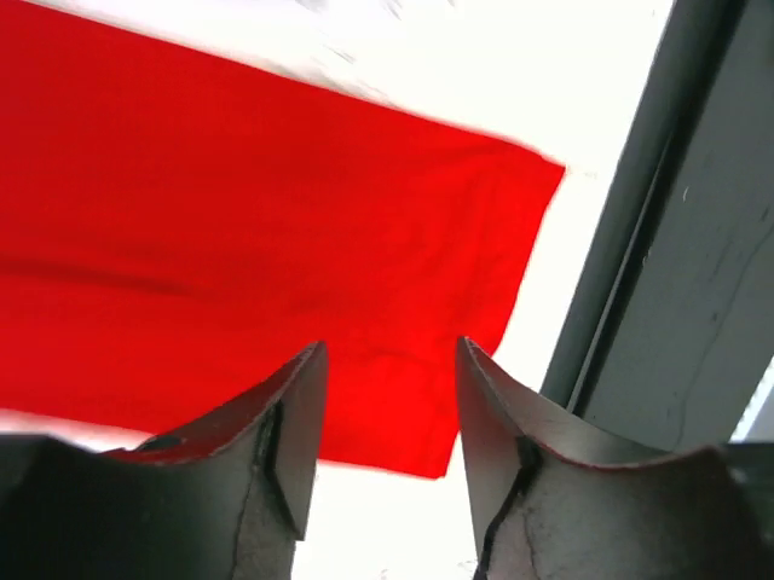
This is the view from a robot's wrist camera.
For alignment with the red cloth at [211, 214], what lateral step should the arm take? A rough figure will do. left by 0.10 m
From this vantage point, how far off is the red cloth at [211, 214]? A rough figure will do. 0.28 m
